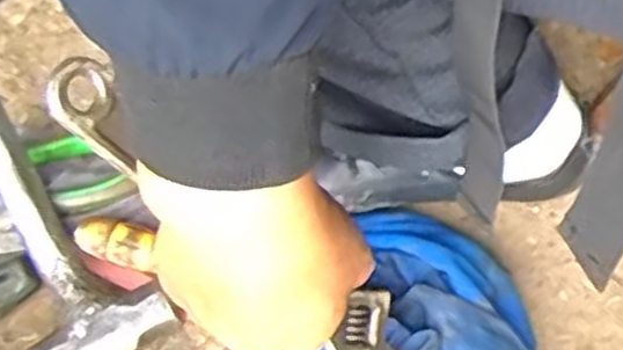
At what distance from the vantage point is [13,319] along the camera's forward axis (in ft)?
2.105

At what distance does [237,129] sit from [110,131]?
0.098 meters

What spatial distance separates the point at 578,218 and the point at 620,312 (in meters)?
0.324

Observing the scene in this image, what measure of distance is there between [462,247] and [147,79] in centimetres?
34.5

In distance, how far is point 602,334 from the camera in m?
0.610

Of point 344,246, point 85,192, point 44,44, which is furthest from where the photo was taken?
point 44,44

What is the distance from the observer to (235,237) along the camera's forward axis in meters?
0.352

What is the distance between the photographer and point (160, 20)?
0.286 m

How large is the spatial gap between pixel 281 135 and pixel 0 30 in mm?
471

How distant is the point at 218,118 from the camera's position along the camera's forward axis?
0.999ft

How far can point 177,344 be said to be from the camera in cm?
62.7

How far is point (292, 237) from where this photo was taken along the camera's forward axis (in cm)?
34.4

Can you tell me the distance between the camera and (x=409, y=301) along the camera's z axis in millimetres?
599

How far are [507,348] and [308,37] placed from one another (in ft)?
1.055

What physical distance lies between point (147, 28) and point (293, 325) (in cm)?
15.0

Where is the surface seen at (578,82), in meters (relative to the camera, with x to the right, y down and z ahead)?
(0.202, -0.070, 0.666)

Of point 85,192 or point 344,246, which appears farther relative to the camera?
point 85,192

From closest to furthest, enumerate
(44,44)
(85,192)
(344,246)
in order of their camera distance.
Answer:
(344,246) → (85,192) → (44,44)

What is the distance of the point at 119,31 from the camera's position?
11.71 inches

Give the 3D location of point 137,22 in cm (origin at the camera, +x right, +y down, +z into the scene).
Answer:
(-5.5, -4.8, 29.0)

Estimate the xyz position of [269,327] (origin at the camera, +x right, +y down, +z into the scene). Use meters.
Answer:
(-0.018, 0.066, 0.382)
